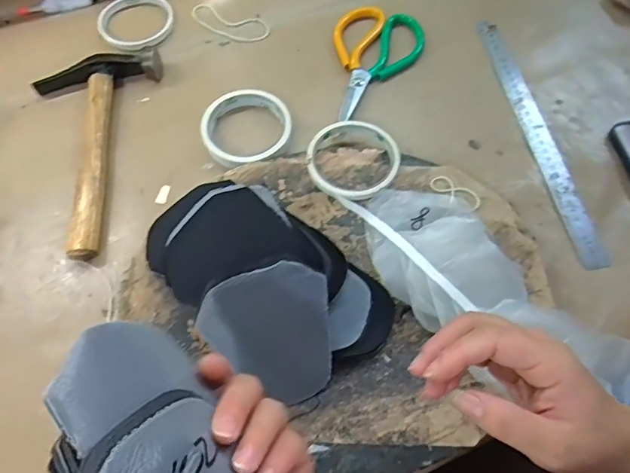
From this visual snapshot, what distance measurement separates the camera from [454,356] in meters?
0.251

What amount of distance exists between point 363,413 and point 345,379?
0.092 feet

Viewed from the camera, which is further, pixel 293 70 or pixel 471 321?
pixel 293 70

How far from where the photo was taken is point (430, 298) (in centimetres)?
36.5

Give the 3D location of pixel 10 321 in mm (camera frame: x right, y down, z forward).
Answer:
(-266, 74, 400)

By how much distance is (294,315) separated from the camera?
34.1cm

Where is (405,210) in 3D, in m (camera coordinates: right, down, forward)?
(0.080, -0.023, 0.403)

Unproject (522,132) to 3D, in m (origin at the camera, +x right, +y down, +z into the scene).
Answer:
(0.212, -0.107, 0.469)

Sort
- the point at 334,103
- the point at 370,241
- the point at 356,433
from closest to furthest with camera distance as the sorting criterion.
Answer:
the point at 356,433 → the point at 370,241 → the point at 334,103

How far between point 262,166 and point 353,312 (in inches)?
6.66

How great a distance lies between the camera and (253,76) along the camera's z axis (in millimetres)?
503

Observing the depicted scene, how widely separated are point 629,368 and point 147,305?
0.381 m

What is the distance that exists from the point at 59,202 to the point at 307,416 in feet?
1.027

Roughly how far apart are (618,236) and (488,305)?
0.514ft

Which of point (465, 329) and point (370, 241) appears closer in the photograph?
point (465, 329)

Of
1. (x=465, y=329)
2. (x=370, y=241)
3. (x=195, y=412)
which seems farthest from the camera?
(x=370, y=241)

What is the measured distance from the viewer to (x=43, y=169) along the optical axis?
0.460 metres

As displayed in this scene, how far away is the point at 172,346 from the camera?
0.252m

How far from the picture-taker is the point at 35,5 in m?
0.556

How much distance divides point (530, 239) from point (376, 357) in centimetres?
17.2

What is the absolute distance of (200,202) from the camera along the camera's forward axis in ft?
1.281

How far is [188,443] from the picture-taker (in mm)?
205
